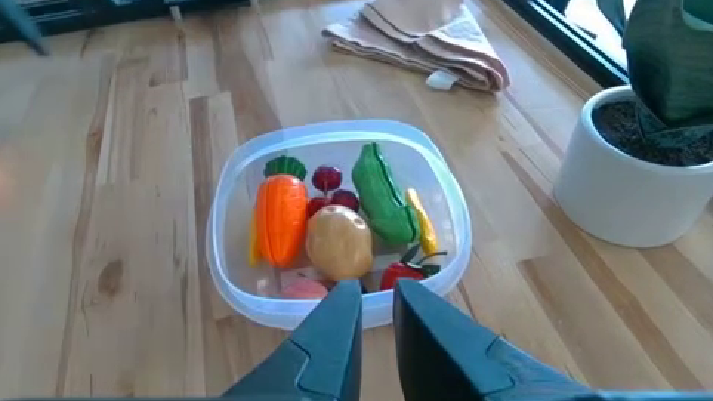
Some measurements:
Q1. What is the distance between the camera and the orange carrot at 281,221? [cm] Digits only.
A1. 35.0

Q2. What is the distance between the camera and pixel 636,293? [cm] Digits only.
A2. 34.0

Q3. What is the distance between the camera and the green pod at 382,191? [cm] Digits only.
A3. 35.7

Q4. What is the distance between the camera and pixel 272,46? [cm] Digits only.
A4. 61.5

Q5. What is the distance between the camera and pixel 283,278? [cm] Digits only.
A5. 34.4

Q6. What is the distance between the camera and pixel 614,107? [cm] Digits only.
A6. 37.8

